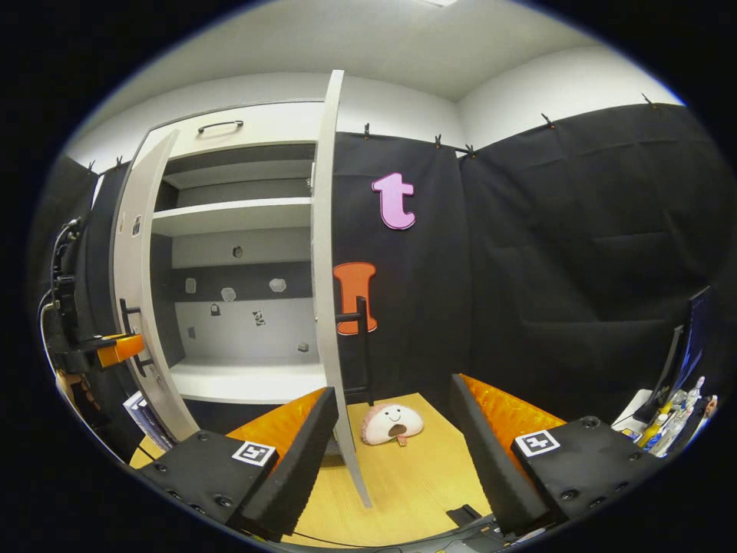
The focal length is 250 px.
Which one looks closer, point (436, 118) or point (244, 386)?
point (244, 386)

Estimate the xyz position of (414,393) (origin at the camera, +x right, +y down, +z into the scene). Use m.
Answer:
(0.207, 0.629, 1.024)

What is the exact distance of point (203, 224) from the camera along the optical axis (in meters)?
0.488

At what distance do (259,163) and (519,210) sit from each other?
1004 millimetres

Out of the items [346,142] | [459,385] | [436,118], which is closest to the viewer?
[459,385]

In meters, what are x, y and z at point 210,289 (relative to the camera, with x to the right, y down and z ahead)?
(-0.480, 0.040, 0.633)

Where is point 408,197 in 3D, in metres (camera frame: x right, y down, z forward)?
(0.173, -0.409, 1.045)

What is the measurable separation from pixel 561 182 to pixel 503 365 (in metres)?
0.941

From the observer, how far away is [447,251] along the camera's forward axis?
1.081 meters

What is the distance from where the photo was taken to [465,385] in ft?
0.397

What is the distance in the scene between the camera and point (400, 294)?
3.353 ft

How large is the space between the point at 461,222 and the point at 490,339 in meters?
0.658

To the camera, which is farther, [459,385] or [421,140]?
[421,140]

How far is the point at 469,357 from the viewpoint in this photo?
1.100 metres

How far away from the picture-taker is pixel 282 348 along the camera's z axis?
70.2cm

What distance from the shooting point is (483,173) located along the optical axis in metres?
1.074

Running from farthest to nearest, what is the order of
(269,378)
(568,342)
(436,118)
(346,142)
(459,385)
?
(436,118), (346,142), (568,342), (269,378), (459,385)

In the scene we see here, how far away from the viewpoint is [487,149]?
102.8 centimetres

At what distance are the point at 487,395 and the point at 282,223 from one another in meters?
0.632

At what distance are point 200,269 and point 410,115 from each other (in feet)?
5.216

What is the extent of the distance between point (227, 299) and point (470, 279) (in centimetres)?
103.3

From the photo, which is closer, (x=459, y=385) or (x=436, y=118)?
(x=459, y=385)

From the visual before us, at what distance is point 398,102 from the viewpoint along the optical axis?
1.280 metres
